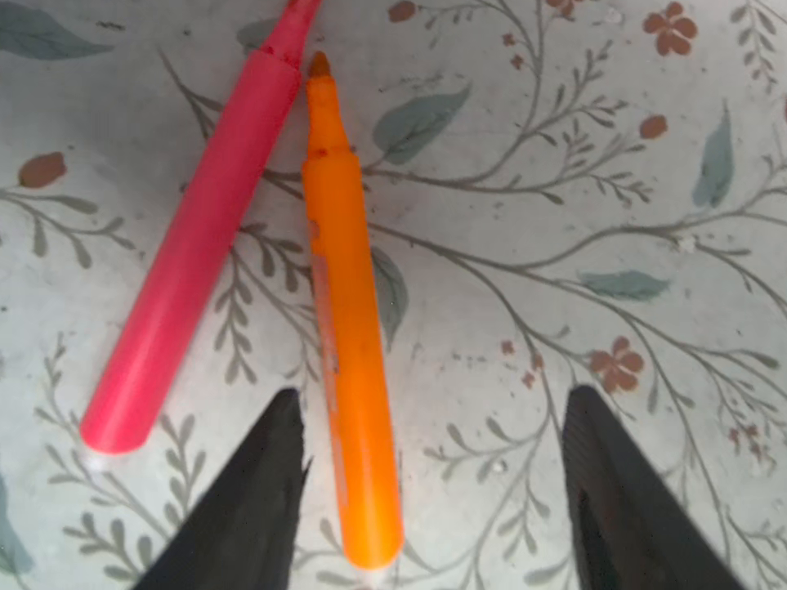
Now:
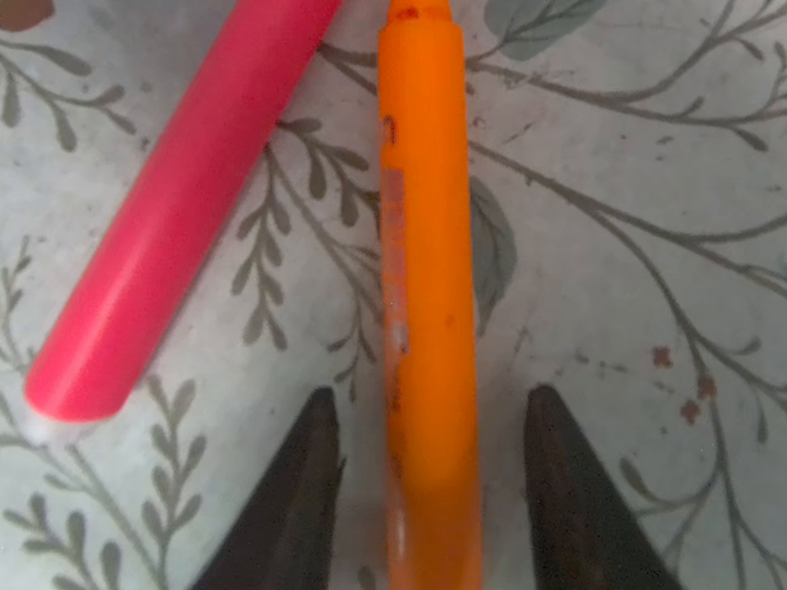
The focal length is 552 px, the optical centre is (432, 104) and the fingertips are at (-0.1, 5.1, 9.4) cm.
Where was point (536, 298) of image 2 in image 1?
[423, 321]
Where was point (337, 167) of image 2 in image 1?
[281, 253]
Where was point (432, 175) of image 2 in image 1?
[346, 256]
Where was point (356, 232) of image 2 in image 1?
[298, 295]
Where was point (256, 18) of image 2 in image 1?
[217, 167]
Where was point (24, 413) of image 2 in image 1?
[77, 455]
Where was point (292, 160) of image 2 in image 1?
[249, 253]
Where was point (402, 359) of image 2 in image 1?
[336, 377]
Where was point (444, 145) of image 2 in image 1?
[353, 236]
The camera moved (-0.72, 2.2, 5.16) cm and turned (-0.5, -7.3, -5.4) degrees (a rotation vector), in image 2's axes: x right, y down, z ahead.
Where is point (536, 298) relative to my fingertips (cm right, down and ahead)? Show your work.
In image 1: (423, 321)
Lens distortion: small
Without the rotation = (423, 321) rotated by (0.5, 7.3, 5.4) degrees = (473, 318)
Disparity in x = 473 - 536 = -63 px
Pixels from centre = 473 - 432 = 41 px
Depth = (focal length * move right - pixels from centre * move ahead) / disparity = (552 * (-0.72) - 41 * 5.16) / (-63) = (-397.44 - 211.56) / (-63) = -609 / (-63) = 9.7 cm
Right of the camera ≈ 1.8 cm
Down from the camera ≈ 3.2 cm
From the fingertips = (right, down, depth) - fingertips = (1.8, 3.2, 9.7) - (-0.1, 5.1, 9.4) = (1.9, -1.9, 0.3) cm
Between the fingers? maybe
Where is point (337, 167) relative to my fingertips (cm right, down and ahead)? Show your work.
In image 1: (281, 253)
Lens distortion: small, but non-square pixels can throw off triangulation
Depth by eye ≈ 10.1 cm
Right of the camera = (x - centre x) * depth / focal length = (337 - 432) * 10.1 / 552 = -1.7 cm
Down from the camera = (y - centre y) * depth / focal length = (167 - 104) * 10.1 / 552 = 1.2 cm
From the fingertips = (right, down, depth) - fingertips = (-1.7, 1.2, 10.1) - (-0.1, 5.1, 9.4) = (-1.6, -3.9, 0.7) cm
Between the fingers? no
